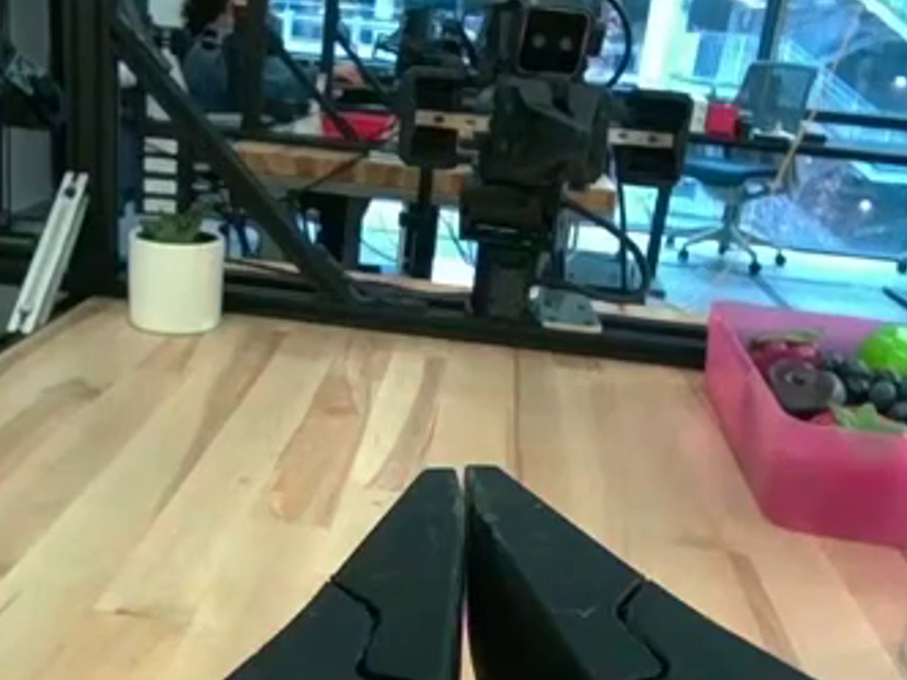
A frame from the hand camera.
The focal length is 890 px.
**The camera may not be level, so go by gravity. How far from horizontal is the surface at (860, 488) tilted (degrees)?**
87 degrees.

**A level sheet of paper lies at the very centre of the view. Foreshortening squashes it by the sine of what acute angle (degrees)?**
19 degrees.

